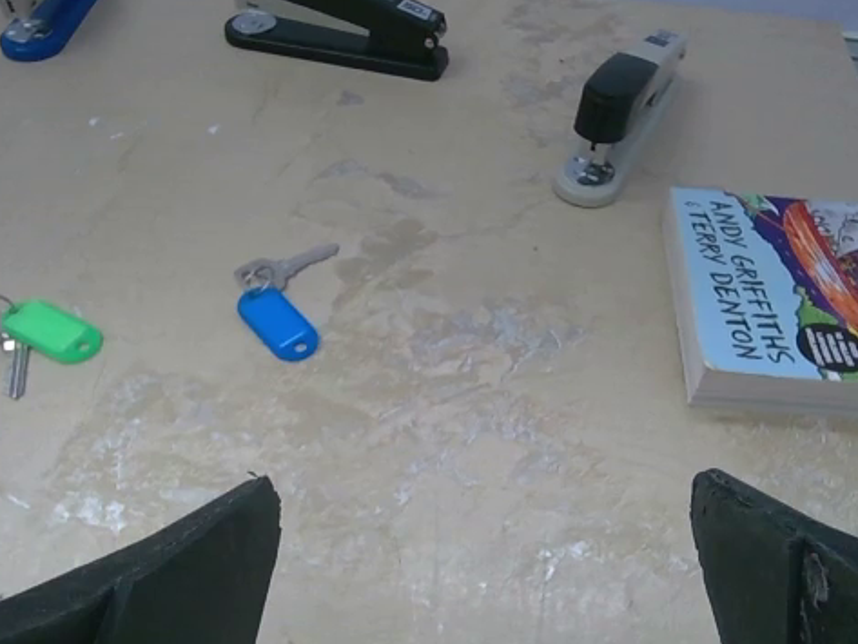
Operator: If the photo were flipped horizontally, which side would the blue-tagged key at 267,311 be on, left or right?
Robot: Right
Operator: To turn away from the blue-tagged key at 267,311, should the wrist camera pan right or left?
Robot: Right
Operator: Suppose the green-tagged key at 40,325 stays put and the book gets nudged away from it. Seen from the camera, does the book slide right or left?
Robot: Right
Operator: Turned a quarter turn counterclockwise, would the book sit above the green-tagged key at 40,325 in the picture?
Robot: Yes
